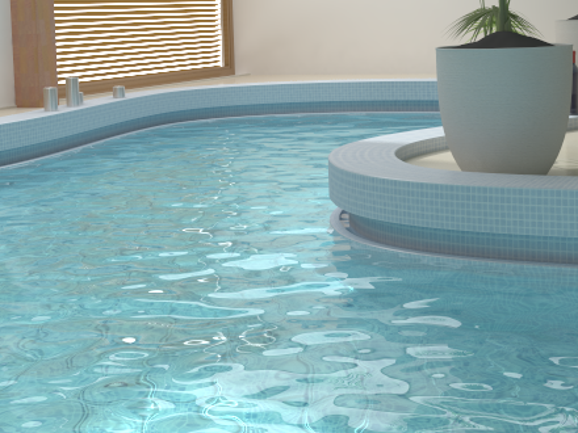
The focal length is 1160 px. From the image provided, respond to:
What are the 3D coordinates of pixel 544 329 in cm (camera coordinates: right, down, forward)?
(87, 38, 404)

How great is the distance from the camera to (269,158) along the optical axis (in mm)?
8816

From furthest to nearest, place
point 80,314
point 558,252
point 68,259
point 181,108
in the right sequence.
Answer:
point 181,108, point 68,259, point 558,252, point 80,314

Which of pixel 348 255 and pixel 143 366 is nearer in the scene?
pixel 143 366

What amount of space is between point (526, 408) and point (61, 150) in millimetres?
6995

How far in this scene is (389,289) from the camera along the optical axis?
4659mm

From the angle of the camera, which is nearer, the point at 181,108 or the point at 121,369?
the point at 121,369

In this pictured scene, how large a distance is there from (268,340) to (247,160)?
4789 mm

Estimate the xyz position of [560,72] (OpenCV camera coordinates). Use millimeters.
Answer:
(1275, -678, 5477)

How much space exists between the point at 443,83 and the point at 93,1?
819cm

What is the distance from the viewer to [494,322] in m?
4.15

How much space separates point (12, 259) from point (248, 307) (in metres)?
1.51

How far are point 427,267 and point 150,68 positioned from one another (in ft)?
31.6

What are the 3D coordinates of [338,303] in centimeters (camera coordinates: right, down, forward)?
(19, 33, 446)

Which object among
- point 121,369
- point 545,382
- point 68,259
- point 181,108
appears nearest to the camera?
point 545,382

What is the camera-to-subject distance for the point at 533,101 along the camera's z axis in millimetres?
5434

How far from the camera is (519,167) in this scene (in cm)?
556

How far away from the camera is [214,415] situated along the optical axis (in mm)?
3284

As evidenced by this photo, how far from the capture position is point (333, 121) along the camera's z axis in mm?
11508

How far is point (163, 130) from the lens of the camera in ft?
36.5

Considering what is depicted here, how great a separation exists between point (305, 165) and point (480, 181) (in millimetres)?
3287

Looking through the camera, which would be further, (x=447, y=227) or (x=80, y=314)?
(x=447, y=227)

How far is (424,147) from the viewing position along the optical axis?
6767mm
